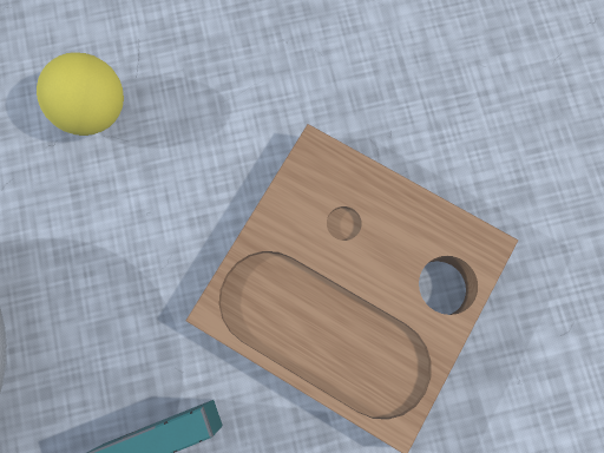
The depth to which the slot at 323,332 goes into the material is 6 mm.
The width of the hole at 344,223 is 17 mm.
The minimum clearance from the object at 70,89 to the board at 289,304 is 85 mm.
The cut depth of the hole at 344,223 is 4 mm.
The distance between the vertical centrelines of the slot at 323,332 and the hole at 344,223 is 52 mm.
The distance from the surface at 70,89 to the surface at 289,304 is 143 mm.
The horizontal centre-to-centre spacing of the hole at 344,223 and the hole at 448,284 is 56 mm.
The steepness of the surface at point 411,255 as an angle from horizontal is 0°.
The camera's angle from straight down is 11°.
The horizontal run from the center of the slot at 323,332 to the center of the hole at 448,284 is 62 mm.
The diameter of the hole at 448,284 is 27 mm.
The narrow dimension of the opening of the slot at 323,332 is 45 mm.
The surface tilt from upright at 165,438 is 90°.
